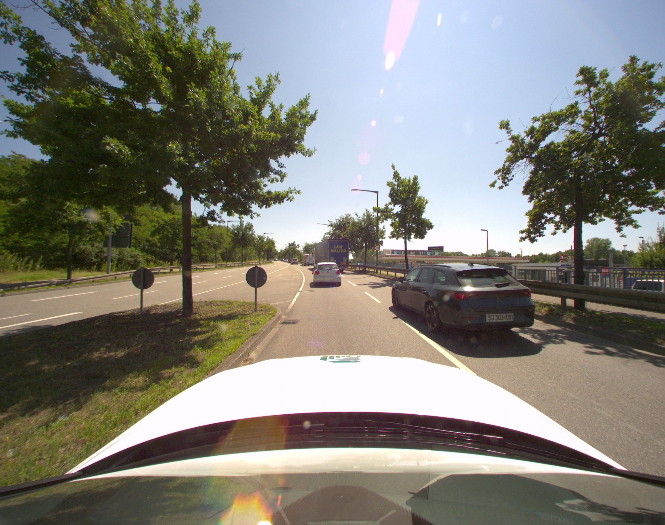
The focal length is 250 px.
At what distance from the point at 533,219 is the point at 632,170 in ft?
9.27

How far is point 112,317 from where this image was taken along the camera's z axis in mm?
6375

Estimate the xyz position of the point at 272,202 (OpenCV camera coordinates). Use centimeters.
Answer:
(-209, -187, 806)

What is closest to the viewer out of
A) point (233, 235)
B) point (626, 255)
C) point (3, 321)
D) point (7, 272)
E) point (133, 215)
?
point (133, 215)

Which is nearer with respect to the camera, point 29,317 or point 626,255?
point 29,317

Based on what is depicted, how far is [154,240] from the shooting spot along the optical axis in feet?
118

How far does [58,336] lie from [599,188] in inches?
528

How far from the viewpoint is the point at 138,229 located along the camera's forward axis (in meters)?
35.3

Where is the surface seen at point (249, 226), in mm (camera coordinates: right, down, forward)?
(-18308, -7170, 52121)

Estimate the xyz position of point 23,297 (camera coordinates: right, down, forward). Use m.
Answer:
(-15.41, 1.75, 12.23)

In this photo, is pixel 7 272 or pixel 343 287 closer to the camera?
pixel 343 287

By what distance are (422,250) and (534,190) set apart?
146ft

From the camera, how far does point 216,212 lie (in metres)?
7.10

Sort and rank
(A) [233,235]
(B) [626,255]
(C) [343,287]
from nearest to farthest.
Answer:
(C) [343,287], (B) [626,255], (A) [233,235]

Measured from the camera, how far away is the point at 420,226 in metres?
18.2

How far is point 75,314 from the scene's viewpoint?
7.74 metres

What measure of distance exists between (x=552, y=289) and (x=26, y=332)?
39.5ft

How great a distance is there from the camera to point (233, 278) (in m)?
22.7

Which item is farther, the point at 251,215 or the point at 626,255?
the point at 626,255

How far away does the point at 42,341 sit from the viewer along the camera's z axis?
4578 mm

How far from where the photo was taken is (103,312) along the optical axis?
7.87 m

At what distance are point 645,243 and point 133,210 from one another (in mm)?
36444

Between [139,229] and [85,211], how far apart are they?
68.0ft
